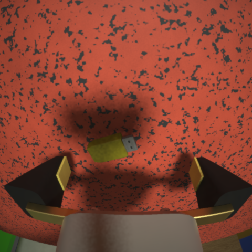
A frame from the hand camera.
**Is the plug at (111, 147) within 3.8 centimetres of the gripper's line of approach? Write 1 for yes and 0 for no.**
1

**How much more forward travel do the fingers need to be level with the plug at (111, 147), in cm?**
1.0 centimetres.

